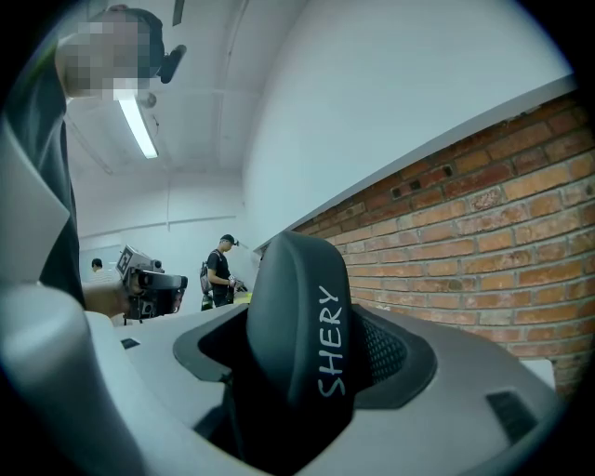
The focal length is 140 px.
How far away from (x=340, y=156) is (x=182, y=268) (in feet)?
8.792

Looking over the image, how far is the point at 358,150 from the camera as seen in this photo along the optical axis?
420mm

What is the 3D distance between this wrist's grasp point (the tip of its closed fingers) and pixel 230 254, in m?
2.537

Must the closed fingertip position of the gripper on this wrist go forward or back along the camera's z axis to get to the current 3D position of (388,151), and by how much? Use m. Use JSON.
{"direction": "forward", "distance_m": 0.225}

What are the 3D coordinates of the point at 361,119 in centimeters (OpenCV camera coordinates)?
(21.8, -40.8, 37.7)

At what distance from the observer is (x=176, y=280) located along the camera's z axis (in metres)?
0.214

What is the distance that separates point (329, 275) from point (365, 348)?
5.5 cm

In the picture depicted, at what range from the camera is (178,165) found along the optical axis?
6.446 ft

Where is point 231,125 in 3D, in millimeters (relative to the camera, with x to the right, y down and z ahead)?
(-971, -1617, 1607)

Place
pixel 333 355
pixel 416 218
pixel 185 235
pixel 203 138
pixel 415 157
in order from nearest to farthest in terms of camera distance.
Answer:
pixel 333 355
pixel 415 157
pixel 416 218
pixel 203 138
pixel 185 235

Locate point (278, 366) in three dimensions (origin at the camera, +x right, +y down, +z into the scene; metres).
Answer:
(-0.011, 0.072, 0.061)

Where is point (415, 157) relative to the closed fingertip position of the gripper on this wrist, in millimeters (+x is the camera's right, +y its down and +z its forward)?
(348, -286, 200)

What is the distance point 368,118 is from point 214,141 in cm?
241.1

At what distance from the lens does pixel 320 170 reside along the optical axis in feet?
2.015

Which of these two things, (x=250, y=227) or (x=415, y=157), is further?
(x=250, y=227)

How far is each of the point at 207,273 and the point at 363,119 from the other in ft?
6.647

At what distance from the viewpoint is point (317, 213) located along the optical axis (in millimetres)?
796

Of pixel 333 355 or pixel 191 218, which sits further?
pixel 191 218

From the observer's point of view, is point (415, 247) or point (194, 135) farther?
point (194, 135)

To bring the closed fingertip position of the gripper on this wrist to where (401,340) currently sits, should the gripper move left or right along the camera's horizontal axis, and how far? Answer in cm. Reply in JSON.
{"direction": "right", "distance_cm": 5.9}

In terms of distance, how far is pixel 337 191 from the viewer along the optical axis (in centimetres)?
54.5

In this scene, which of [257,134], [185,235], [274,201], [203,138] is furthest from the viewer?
[185,235]

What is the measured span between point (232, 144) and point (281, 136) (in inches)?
63.92

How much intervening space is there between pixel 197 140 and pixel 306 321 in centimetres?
272.2

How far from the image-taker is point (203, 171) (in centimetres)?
232.5

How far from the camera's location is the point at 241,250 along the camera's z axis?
242.7 cm

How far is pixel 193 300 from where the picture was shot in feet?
6.306
